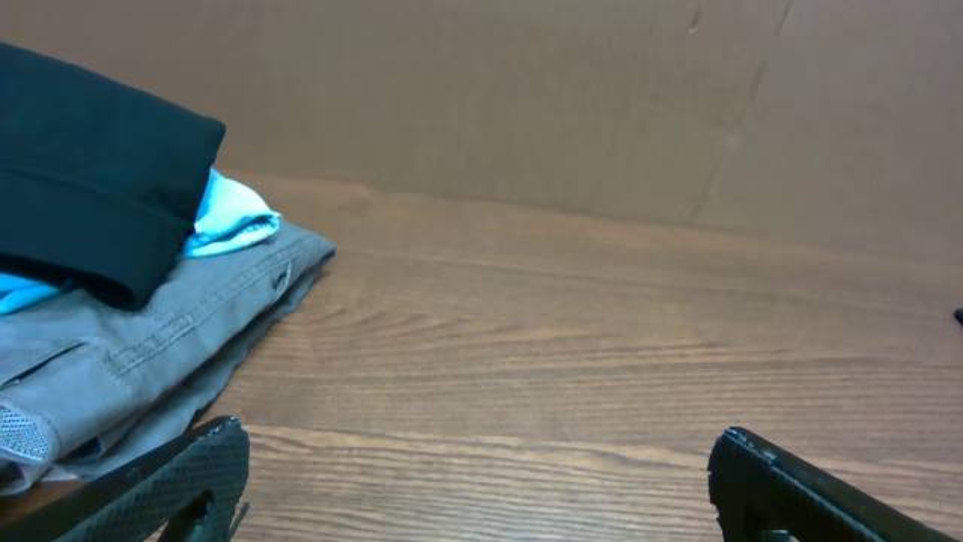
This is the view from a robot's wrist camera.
Input: How much do the fingers need to go left or right to get in line with the grey garment located at (95, 359) in mm? No need to be exact. Say it as you would aloud.
Output: Left: one hundred seventy-two millimetres
Input: How much do the fingers need to go left or right to get in line with the black fabric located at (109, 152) in mm? No need to be exact. Say it as you would aloud.
Output: Left: two hundred twenty millimetres
Input: In the wrist-mounted camera's picture, how far above or below the tool's aim does the black fabric appear in mm? No need to be exact. Say it as you would aloud.
Output: Up: ten millimetres
